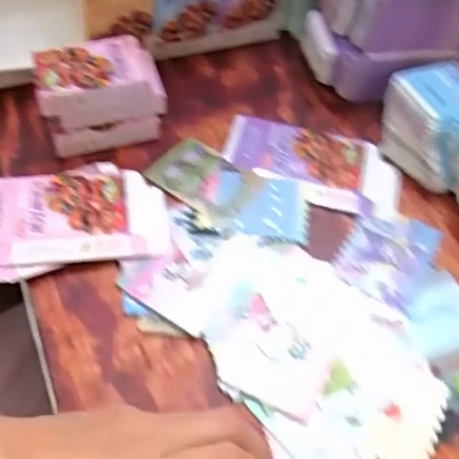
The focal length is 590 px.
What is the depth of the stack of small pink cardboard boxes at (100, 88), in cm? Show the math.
Opposite edges: (38, 109), (162, 83)
True size ≈ 11.2 cm
Size in pixels = √((162 - 38)² + (109 - 83)²) = 127 px
Distance from the camera = focal length · true size / size in pixels = 590 · 11.2 / 127 = 52.0 cm
